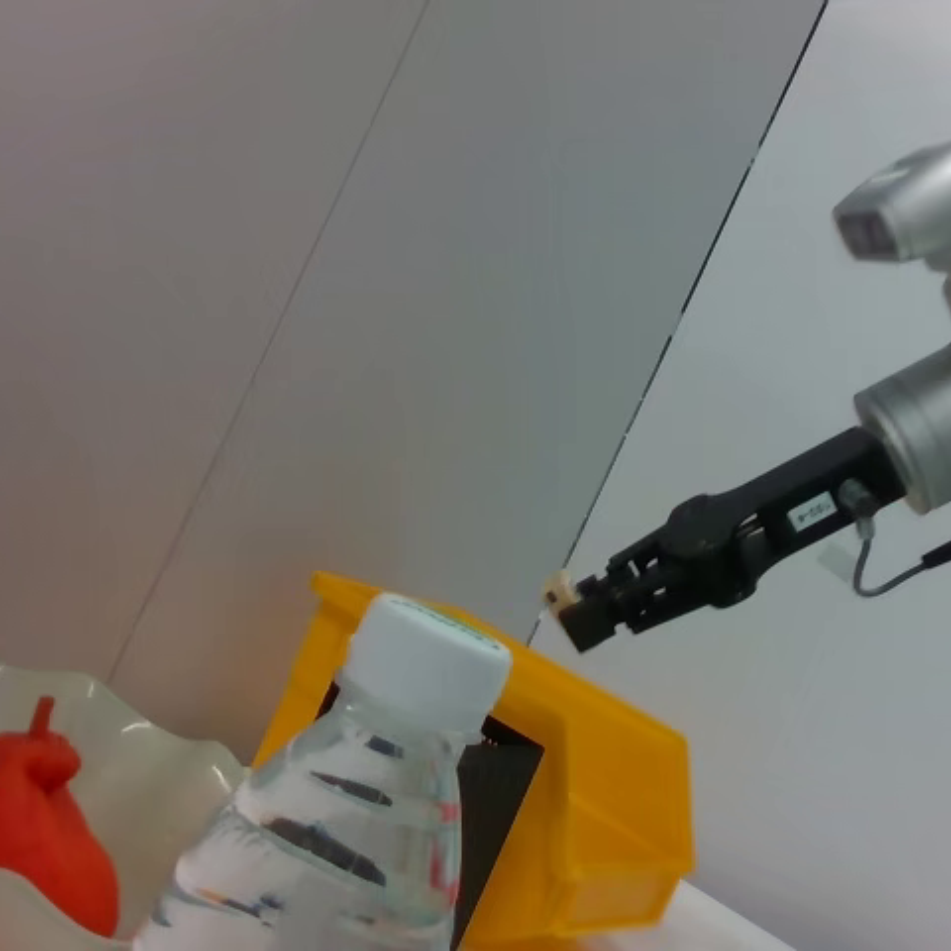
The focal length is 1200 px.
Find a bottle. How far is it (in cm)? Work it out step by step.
Location: (331, 850)
Edge pixels: (264, 767), (459, 874)
Apparent size = √((459 − 264)² + (874 − 767)²) = 222 px
Actual size ≈ 4.6 cm
Depth = focal length × actual size / apparent size = 1200 × 4.6 / 222 = 24.9 cm
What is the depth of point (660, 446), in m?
0.971
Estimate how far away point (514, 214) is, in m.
0.755
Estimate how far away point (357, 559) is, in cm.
75.4
